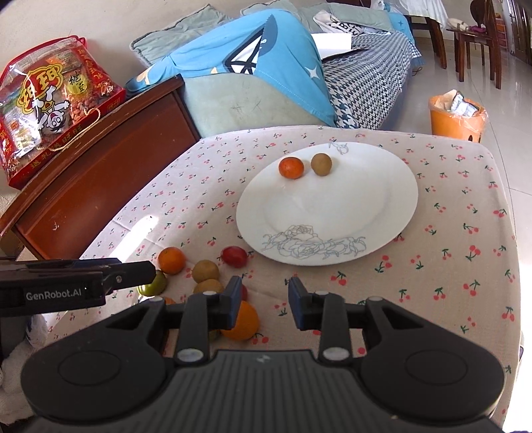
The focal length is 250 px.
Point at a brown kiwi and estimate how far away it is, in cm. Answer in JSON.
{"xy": [322, 163], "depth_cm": 29.3}
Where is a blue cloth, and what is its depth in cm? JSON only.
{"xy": [268, 44], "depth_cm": 31.9}
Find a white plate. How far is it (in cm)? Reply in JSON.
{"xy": [311, 220], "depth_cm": 25.4}
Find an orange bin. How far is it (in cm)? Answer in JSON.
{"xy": [446, 124], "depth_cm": 51.1}
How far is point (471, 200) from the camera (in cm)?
19.5
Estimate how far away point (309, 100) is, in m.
0.370
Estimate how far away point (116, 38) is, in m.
0.593
